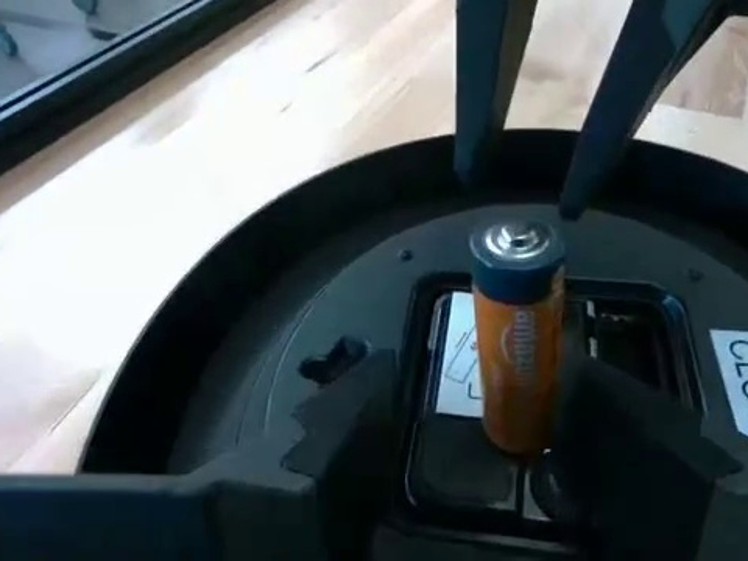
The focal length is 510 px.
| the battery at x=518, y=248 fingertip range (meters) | 0.043 |
